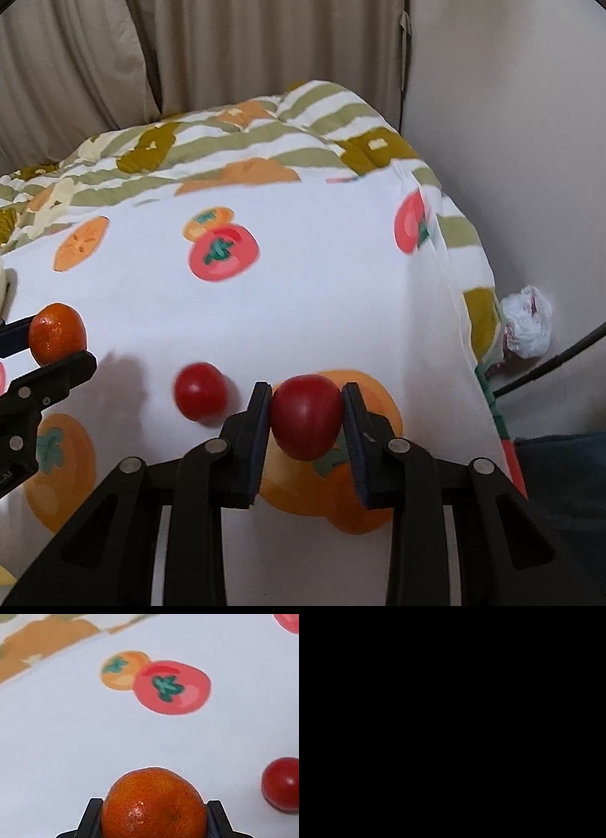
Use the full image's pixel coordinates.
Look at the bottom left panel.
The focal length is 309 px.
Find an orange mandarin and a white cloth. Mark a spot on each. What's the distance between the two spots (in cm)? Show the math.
Orange mandarin: at (153, 820), depth ~ 9.5 cm
White cloth: at (58, 824), depth ~ 17.9 cm
Offset in the image plane ~ 6.7 cm
Depth offset = 17.9 - 9.5 = 8.4 cm
Total distance = sqrt(offset in the image plane**2 + depth offset**2) = sqrt(6.7**2 + 8.4**2) = 10.7 cm
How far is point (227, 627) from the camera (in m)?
0.29
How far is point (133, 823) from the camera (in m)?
0.09
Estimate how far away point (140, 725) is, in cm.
22.2
